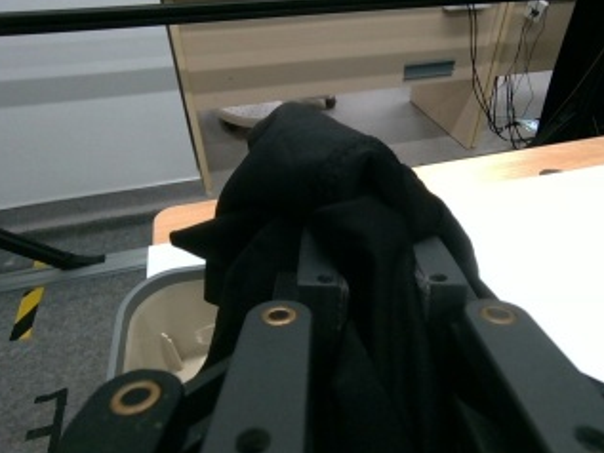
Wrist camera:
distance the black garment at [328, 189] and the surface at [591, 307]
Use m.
0.380m.

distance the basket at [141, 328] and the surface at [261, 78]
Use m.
1.255m.

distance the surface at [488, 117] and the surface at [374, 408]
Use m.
1.898m.

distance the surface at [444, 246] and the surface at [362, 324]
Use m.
0.029m.

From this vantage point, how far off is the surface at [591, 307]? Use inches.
14.3in.

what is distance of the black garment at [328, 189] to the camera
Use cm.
9.6cm.

